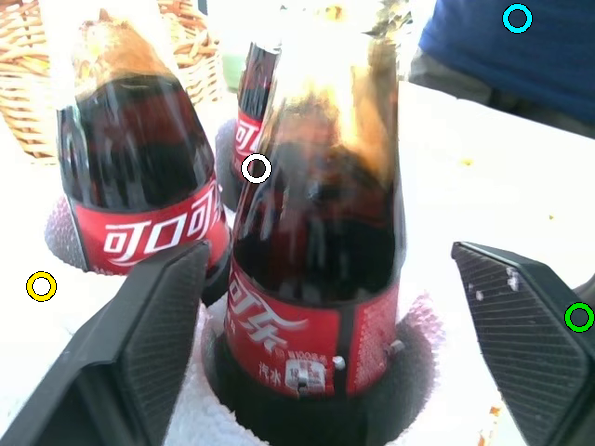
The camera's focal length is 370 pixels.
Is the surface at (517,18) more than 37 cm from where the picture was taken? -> yes
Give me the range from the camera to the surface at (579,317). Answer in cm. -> around 6.4 cm
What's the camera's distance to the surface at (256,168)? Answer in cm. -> around 9.2 cm
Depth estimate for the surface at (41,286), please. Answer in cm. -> around 11.0 cm
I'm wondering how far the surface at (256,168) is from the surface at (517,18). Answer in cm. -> around 57.3 cm
